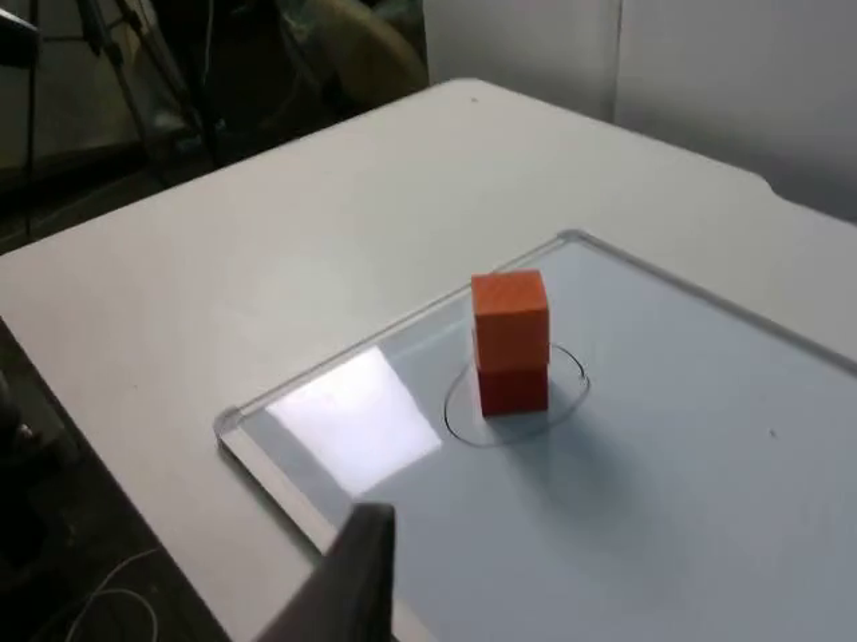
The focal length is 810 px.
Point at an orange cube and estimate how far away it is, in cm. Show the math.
Position in the image: (510, 300)
Endpoints: (508, 272), (513, 370)
Size in pixels = √((513 − 508)² + (370 − 272)²) = 98 px
True size ≈ 6.8 cm
Distance from the camera = focal length × true size ÷ size in pixels = 810 × 6.8 ÷ 98 = 56.2 cm
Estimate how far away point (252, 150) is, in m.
2.891
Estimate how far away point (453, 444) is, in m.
0.585
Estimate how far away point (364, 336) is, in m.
0.704
